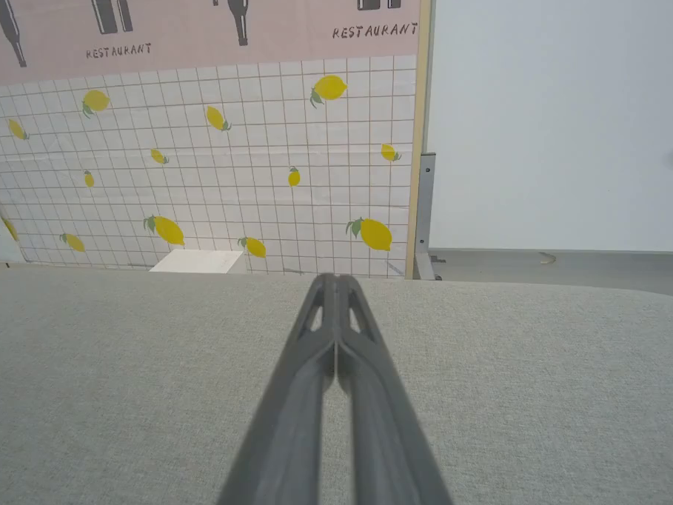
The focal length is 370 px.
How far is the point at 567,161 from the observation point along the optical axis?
3.271ft

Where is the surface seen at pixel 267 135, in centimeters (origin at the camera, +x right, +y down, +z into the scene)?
(-16.7, -28.5, 88.1)

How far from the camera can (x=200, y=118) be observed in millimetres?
880

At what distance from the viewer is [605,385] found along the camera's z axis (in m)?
0.293

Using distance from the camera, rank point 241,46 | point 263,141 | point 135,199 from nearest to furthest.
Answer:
point 241,46 < point 263,141 < point 135,199

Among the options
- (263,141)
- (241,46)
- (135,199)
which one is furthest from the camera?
(135,199)

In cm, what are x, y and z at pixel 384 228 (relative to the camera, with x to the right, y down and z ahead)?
(12.5, -6.2, 94.9)

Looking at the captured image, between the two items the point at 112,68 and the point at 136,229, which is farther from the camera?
the point at 136,229

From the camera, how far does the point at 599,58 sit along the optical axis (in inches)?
34.62

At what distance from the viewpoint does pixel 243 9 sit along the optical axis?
76.2cm

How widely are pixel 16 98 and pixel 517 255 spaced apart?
1.513 meters

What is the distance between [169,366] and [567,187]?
110.0cm

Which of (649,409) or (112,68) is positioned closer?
(649,409)

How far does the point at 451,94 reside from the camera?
0.957m

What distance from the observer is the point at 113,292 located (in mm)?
457

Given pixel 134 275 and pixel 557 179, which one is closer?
pixel 134 275

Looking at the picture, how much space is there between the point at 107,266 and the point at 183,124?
0.580 metres

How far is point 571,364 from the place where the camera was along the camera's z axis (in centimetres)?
31.5

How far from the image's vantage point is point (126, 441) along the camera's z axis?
257 mm

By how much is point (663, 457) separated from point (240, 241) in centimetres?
94.8

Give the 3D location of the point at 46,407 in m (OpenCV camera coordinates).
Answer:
(-0.240, 0.129, 0.285)

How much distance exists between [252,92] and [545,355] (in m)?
0.788

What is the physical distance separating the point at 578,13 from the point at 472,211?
530 millimetres
